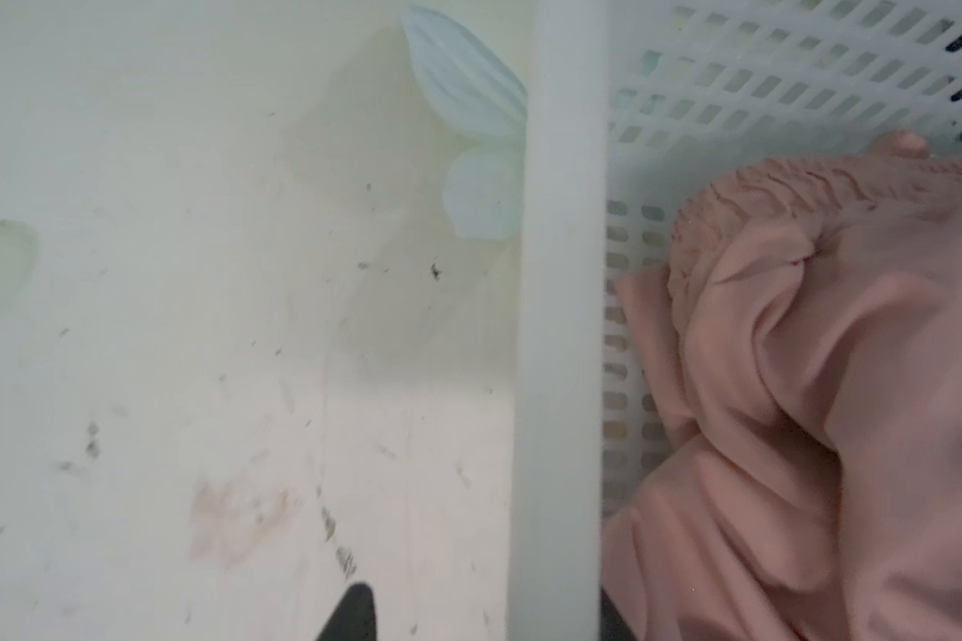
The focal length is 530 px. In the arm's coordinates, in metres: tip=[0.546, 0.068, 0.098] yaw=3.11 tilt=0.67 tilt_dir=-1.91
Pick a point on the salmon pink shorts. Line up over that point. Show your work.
Salmon pink shorts: at (916, 468)
Where the gripper would land: (457, 605)
Gap right in the picture: about 0.113 m
Gap up in the picture: about 0.019 m
Picture right, in the arm's axes = (cos(yaw), sin(yaw)) = (cos(3.11), sin(3.11)) = (-1.000, 0.032)
Picture up, in the arm's axes = (-sin(yaw), cos(yaw)) = (-0.032, -1.000)
Move = gap right * picture right + gap up * picture up = 0.113 * (-1.000, 0.032) + 0.019 * (-0.032, -1.000) = (-0.114, -0.015) m
New position = tip + move = (0.546, 0.068) + (-0.114, -0.015) = (0.432, 0.053) m
Length of the move = sqrt((-0.114)^2 + (-0.015)^2) = 0.115 m
Lined up already (within 0.02 m)? 0.115 >= 0.02, so no
